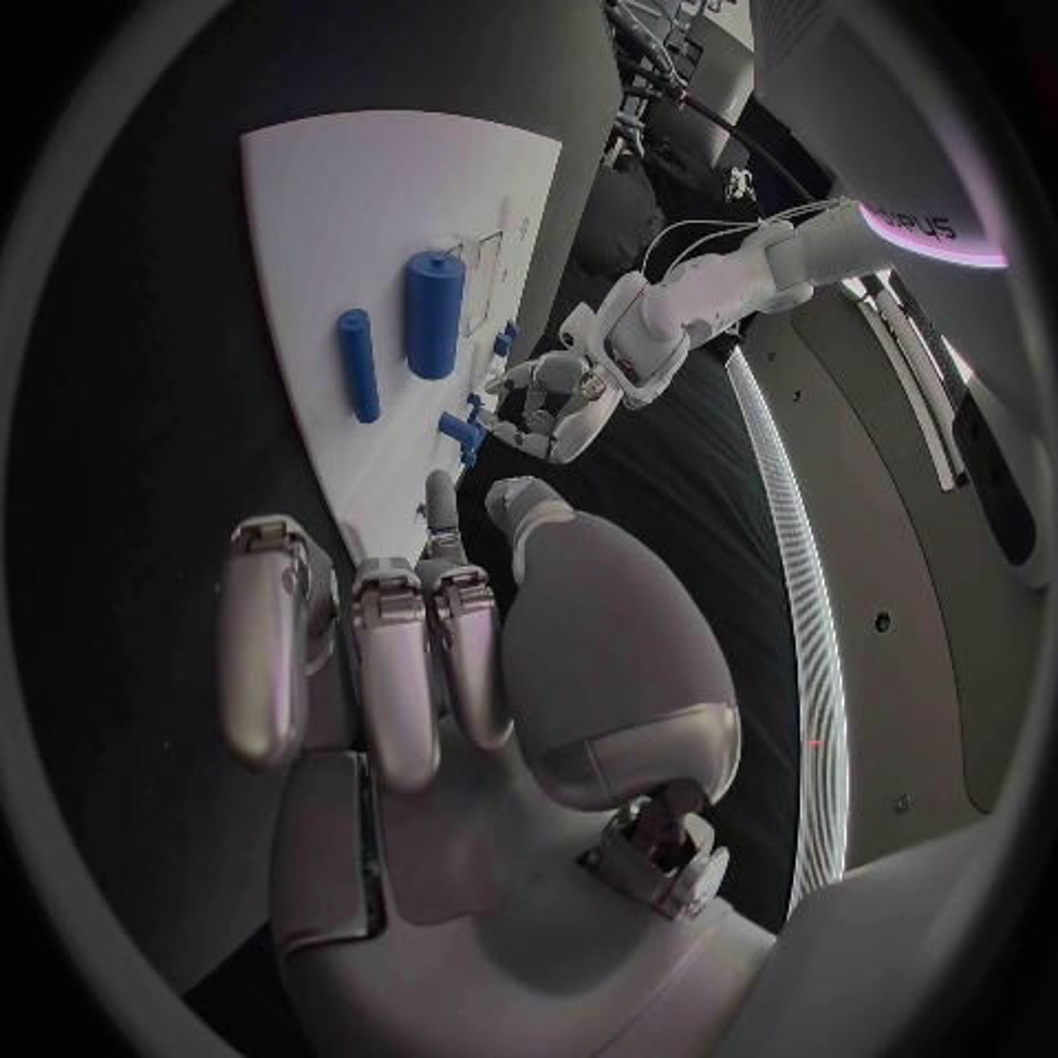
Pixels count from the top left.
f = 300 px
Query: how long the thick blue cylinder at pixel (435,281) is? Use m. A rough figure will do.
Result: approx. 0.06 m
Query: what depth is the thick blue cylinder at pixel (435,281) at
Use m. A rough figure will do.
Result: approx. 0.13 m
